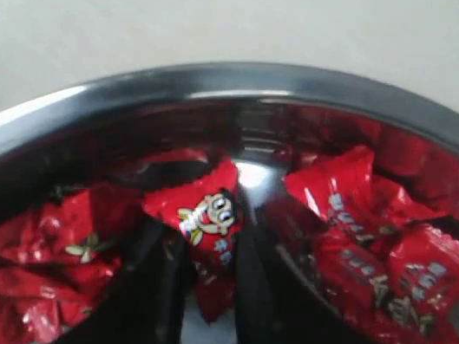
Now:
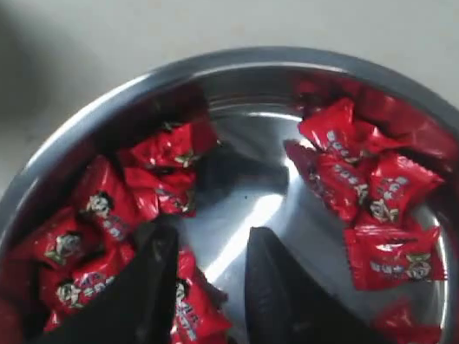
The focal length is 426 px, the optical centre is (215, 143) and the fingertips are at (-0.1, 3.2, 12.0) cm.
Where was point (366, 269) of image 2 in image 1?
out of view
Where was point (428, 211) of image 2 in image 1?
out of view
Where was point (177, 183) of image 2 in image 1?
[88, 280]
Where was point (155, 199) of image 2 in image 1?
[53, 309]
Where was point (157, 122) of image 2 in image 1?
[48, 184]
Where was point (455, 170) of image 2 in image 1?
out of view
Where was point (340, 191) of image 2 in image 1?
[349, 289]
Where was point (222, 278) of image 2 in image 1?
out of view
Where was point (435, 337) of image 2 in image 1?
out of view
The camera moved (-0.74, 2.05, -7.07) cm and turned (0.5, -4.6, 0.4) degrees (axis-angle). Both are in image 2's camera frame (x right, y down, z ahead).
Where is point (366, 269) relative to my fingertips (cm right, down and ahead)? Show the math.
Same point in image 1: out of view, so can't triangulate
Estimated depth ≈ 19.8 cm
Right of the camera = (x − centre x) × depth / focal length = (366 − 215) × 19.8 / 426 = 7.0 cm
Down from the camera = (y − centre y) × depth / focal length = (269 − 143) × 19.8 / 426 = 5.9 cm
Offset = (right, down, depth) − fingertips = (7.0, 5.9, 19.8) − (-0.1, 3.2, 12.0) = (7.1, 2.7, 7.8) cm
Between the fingers? no
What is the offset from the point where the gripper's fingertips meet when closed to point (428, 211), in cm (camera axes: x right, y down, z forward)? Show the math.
Same point in image 1: out of view, so can't triangulate
Estimated depth ≈ 19.9 cm
Right of the camera ≈ 9.8 cm
Down from the camera ≈ 3.2 cm
Offset = (right, down, depth) − fingertips = (9.8, 3.2, 19.9) − (-0.1, 3.2, 12.0) = (9.9, 0.0, 7.9) cm
Between the fingers? no
